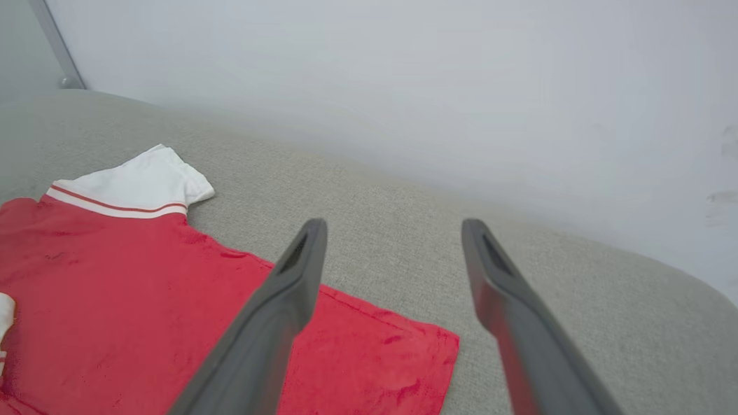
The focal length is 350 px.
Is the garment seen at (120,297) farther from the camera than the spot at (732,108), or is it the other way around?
Ranking the garment seen at (120,297) and the spot at (732,108) by depth, the farther comes out as the spot at (732,108).
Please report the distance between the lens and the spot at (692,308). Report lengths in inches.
The distance between the lens and the spot at (692,308) is 12.7 in.
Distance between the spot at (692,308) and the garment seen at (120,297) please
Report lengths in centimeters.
distance from the spot at (692,308) to the garment seen at (120,297) is roughly 53.9 cm
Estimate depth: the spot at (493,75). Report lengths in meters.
The spot at (493,75) lies at roughly 0.484 m from the camera.
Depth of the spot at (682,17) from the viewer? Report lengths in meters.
Along the camera's viewing axis, the spot at (682,17) is 0.356 m out.
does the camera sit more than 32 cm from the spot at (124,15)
yes
